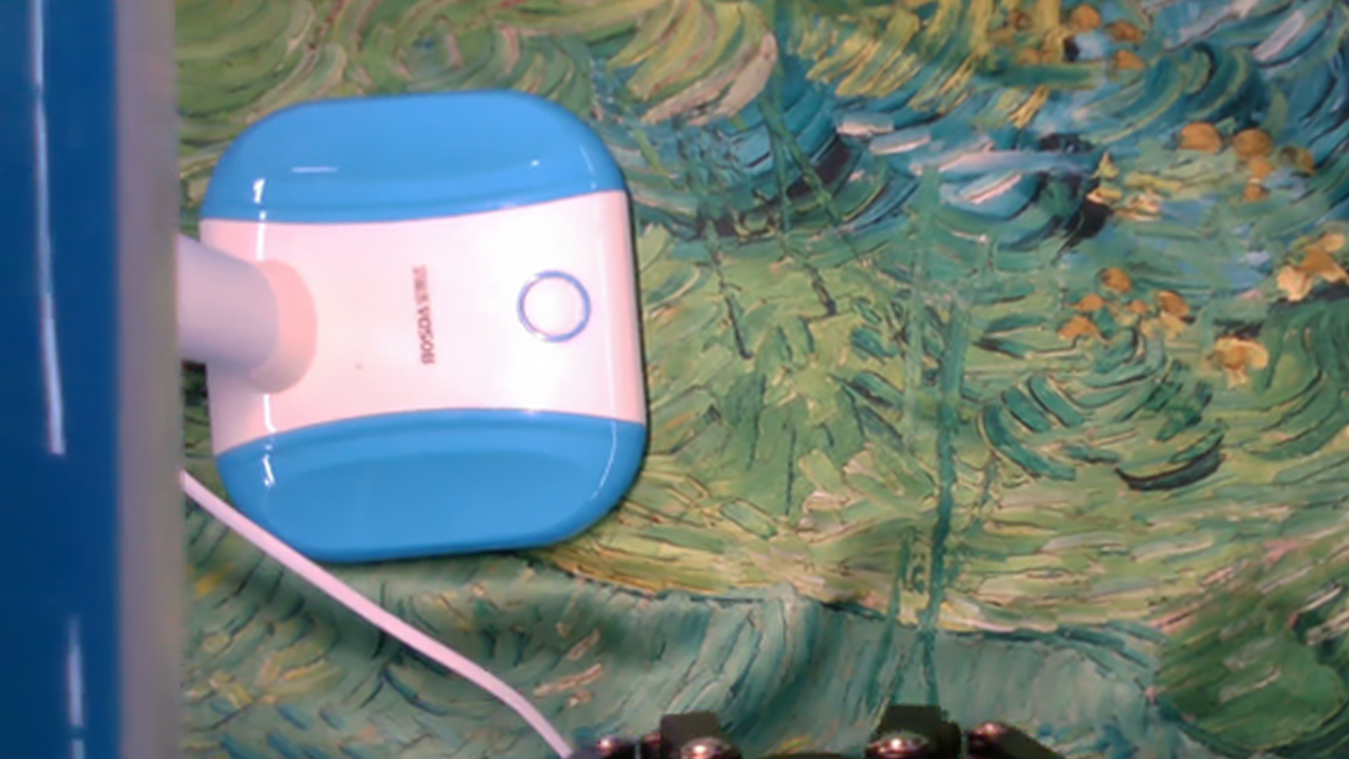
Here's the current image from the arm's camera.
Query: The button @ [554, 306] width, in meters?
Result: around 0.024 meters
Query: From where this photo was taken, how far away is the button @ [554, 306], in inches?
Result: around 16.4 inches
